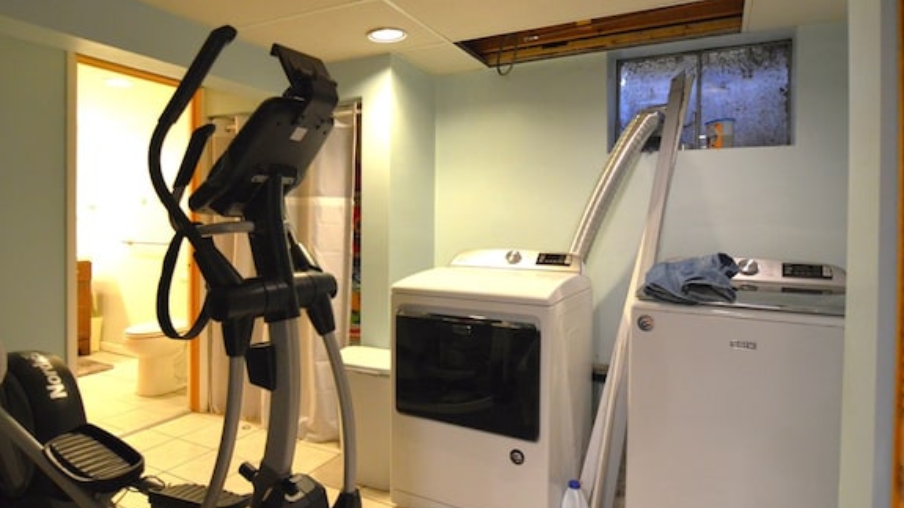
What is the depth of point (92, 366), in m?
4.445
